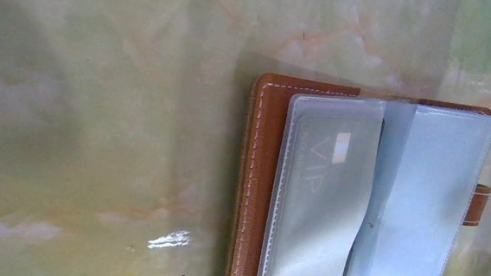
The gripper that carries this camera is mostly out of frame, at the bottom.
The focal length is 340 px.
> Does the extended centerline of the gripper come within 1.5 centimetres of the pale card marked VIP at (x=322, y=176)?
No.
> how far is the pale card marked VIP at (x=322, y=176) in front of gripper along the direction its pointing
~3.1 centimetres.
